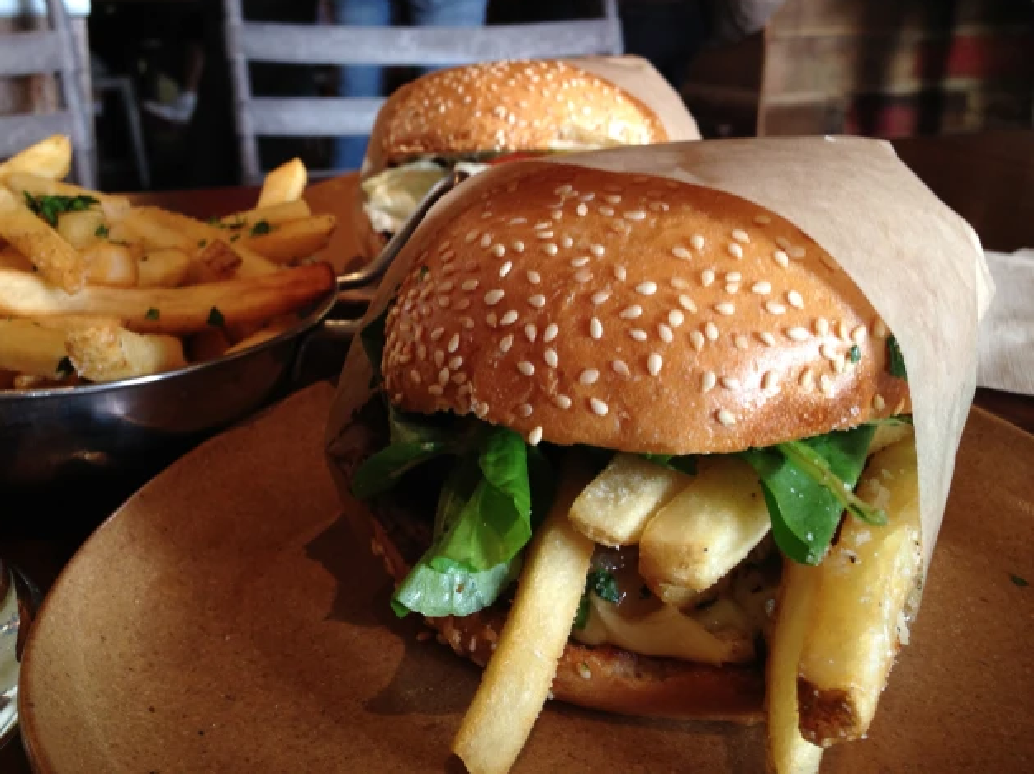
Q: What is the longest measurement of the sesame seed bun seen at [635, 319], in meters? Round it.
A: 0.11 metres
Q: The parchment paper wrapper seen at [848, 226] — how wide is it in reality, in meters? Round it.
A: 0.13 metres
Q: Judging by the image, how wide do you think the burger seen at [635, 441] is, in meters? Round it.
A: 0.13 metres
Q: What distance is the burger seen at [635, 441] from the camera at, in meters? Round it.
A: 0.33 metres
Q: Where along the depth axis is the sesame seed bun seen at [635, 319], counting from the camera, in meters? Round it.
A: 0.34 metres
